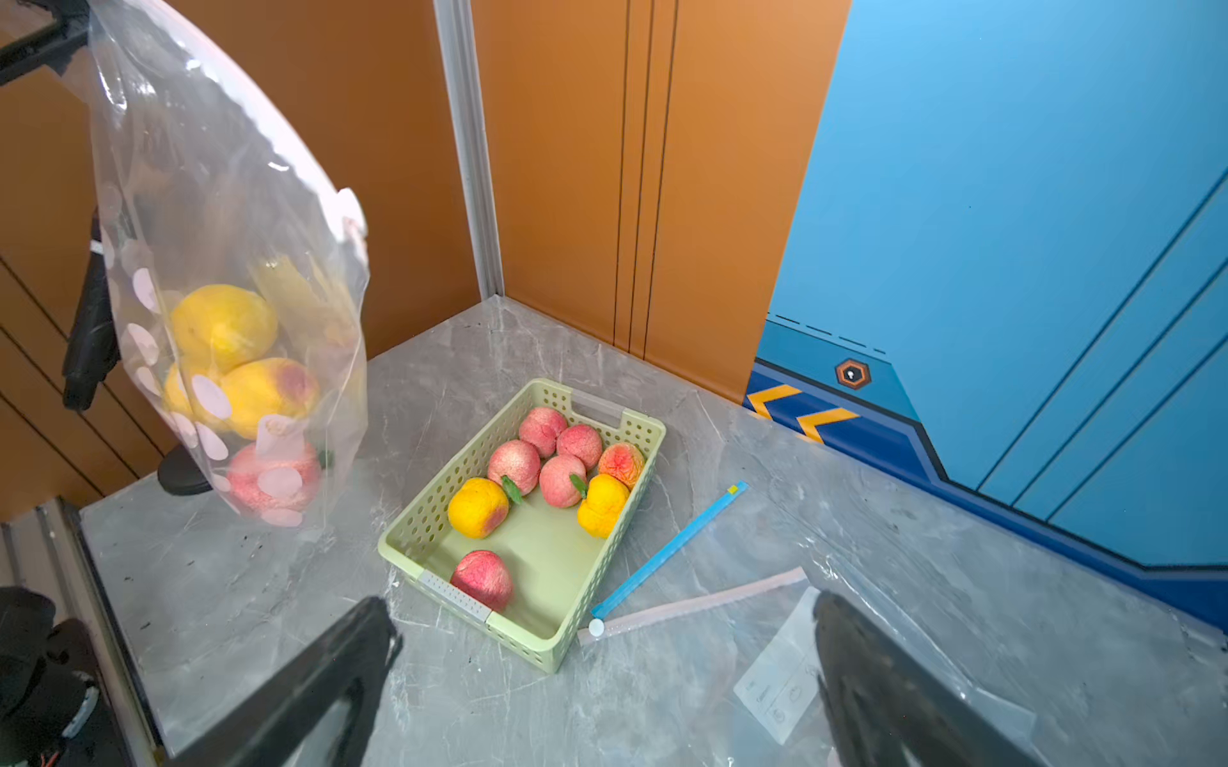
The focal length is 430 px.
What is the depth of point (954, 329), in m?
0.514
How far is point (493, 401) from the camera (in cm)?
71.2
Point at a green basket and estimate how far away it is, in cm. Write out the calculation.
Pixel: (556, 557)
Edge pixels: (461, 618), (582, 391)
Apparent size = sqrt((582 - 461)^2 + (618 - 391)^2) = 257 px
Physical size: about 30.3 cm
Depth = focal length * physical size / apparent size = 430 * 30.3 / 257 = 50.7 cm
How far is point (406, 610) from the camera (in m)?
0.461
